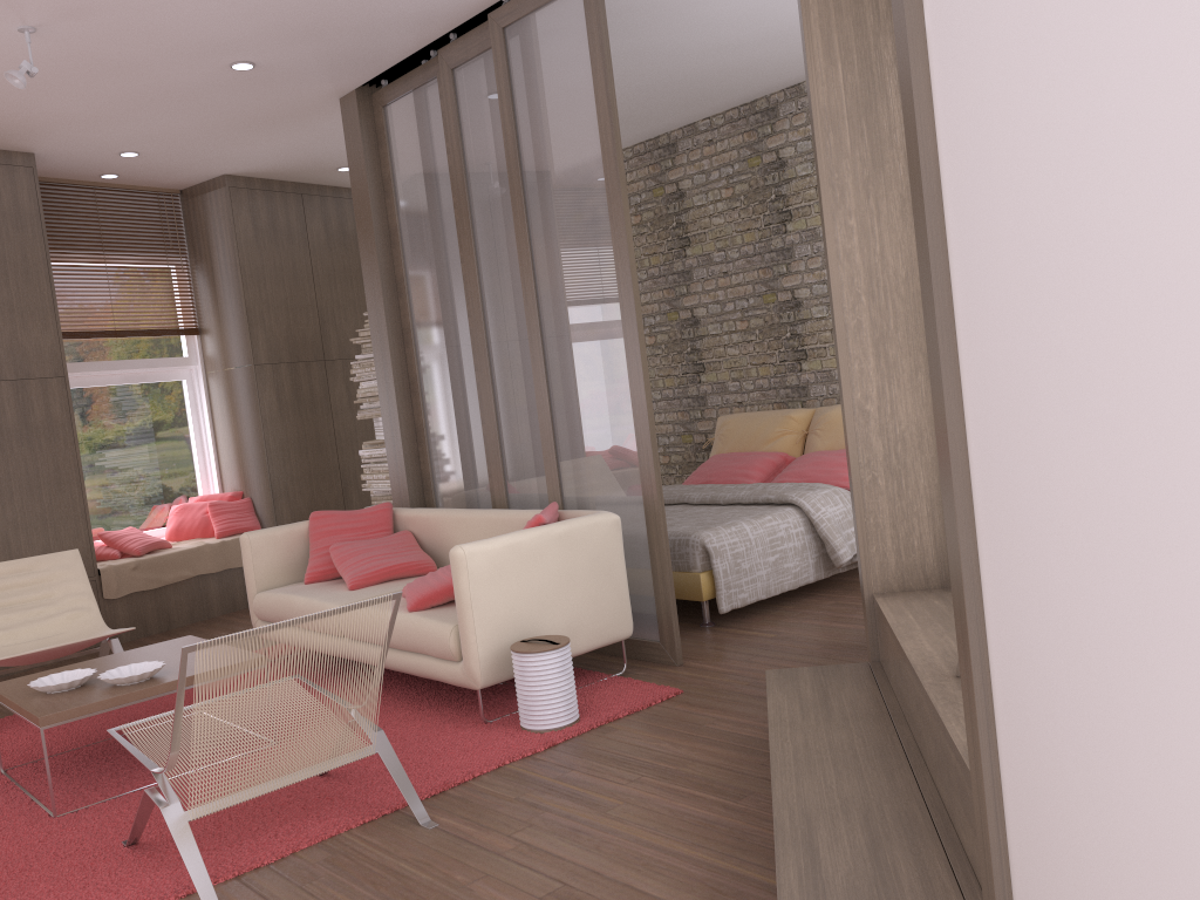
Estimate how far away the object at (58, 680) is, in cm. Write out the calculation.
Endpoints: (29, 686), (96, 673)
Physical size ≈ 27.2 cm
Apparent size = √((96 − 29)² + (686 − 673)²) = 68 px
Focal length ≈ 1040 px
Distance = focal length × physical size / apparent size = 1040 × 27.2 / 68 = 416.0 cm
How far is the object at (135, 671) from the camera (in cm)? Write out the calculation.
Endpoints: (99, 678), (164, 663)
Physical size ≈ 26.4 cm
Apparent size = √((164 − 99)² + (678 − 663)²) = 67 px
Distance = focal length × physical size / apparent size = 1040 × 26.4 / 67 = 409.8 cm
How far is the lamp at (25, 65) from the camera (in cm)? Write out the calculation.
Endpoints: (34, 27), (17, 87)
Physical size ≈ 28.5 cm
Apparent size = √((34 − 17)² + (87 − 27)²) = 62 px
Distance = focal length × physical size / apparent size = 1040 × 28.5 / 62 = 478.1 cm
